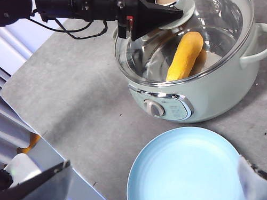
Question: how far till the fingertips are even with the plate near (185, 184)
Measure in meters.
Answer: Roughly 0.224 m.

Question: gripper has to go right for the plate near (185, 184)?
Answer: yes

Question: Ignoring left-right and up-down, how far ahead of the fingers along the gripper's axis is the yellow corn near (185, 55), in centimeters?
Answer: Estimated 33.8 cm.

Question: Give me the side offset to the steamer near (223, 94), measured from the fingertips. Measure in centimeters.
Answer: 10.4 cm to the right or so.

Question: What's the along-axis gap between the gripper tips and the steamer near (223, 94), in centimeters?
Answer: Close to 25.4 cm.

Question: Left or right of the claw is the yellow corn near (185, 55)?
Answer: From what I can see, right.

